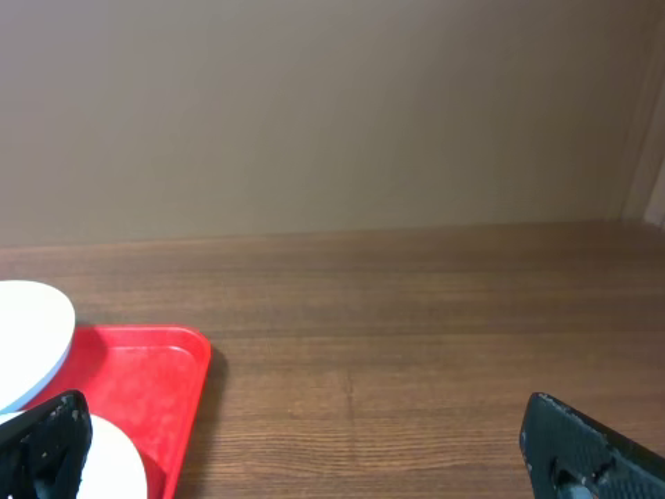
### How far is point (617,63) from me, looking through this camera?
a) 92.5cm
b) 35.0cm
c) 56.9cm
c)

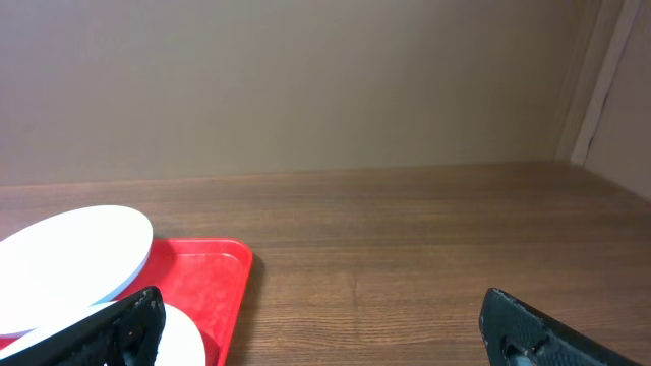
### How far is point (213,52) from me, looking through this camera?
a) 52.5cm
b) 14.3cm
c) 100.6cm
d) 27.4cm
a)

